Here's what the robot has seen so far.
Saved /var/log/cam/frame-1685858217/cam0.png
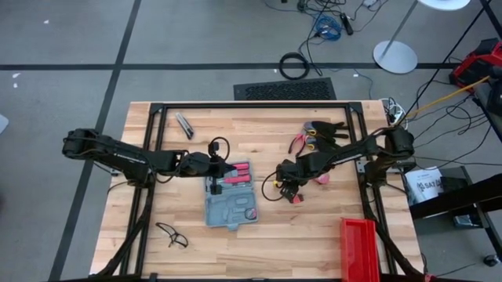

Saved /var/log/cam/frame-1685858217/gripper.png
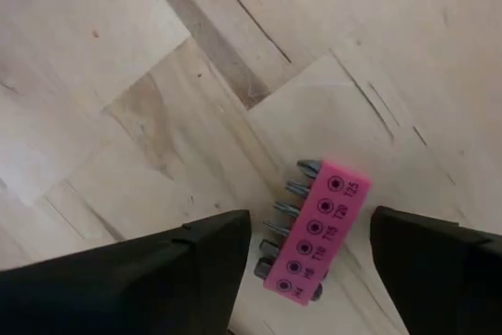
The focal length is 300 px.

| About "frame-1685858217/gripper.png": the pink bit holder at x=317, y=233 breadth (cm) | 1.6 |
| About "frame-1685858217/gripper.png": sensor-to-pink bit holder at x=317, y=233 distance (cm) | 8.8 |
